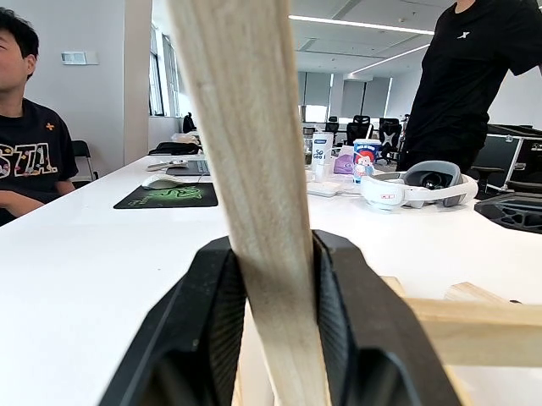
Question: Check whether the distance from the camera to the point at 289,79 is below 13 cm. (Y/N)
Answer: Y

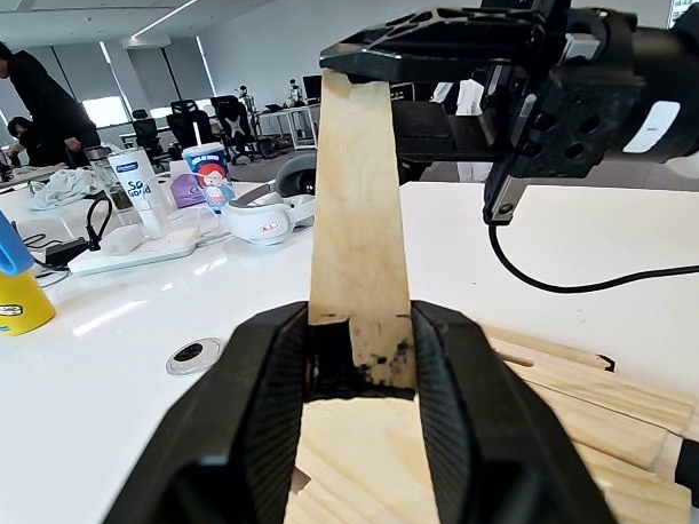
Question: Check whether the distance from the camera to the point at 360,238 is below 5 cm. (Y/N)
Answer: N

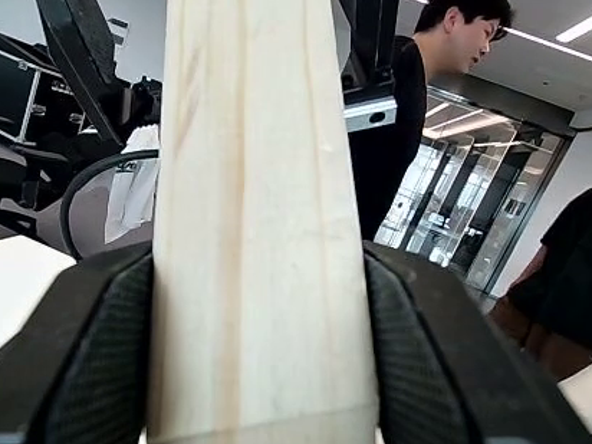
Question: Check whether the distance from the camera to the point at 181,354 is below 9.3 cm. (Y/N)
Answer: Y

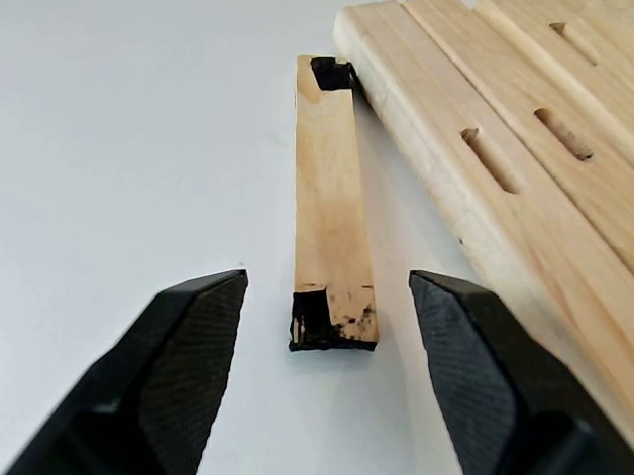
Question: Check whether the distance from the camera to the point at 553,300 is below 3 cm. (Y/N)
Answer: N

